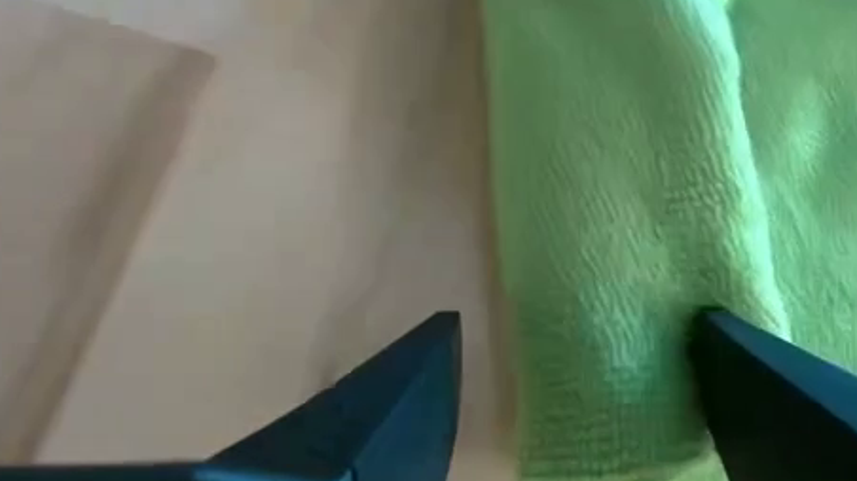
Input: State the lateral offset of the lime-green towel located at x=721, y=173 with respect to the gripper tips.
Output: About 2.5 centimeters to the right.
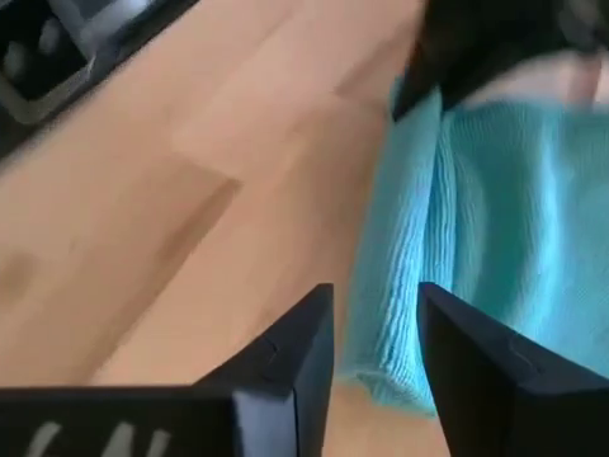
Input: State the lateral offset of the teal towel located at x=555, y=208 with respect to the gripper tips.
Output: About 8.2 centimeters to the right.
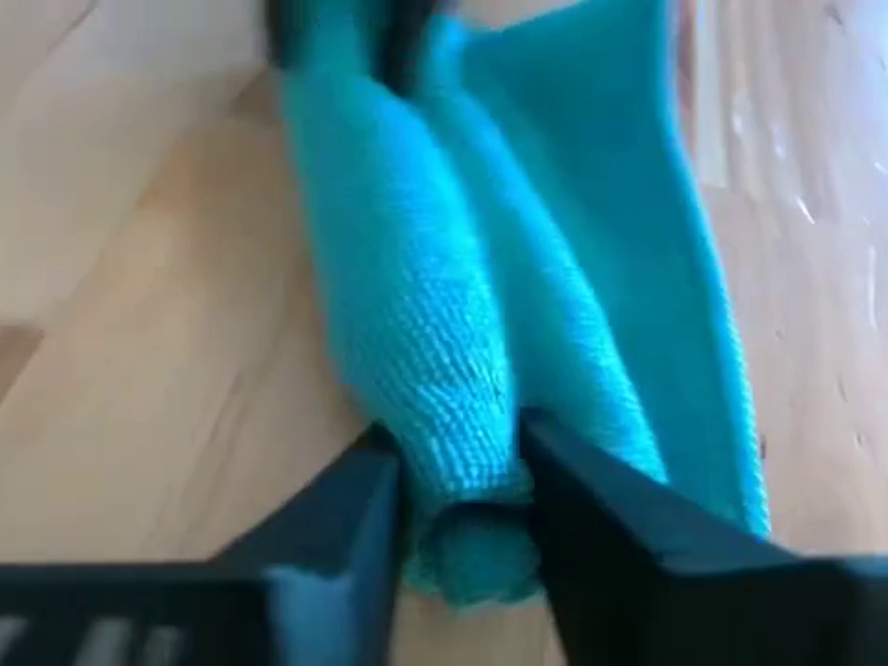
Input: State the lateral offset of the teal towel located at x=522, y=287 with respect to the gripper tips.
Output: About 1.2 centimeters to the right.
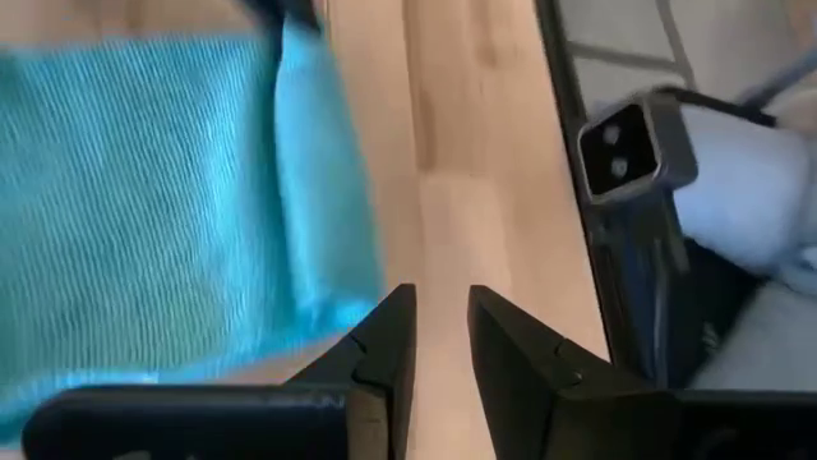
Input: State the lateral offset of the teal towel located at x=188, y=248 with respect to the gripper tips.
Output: About 9.5 centimeters to the left.
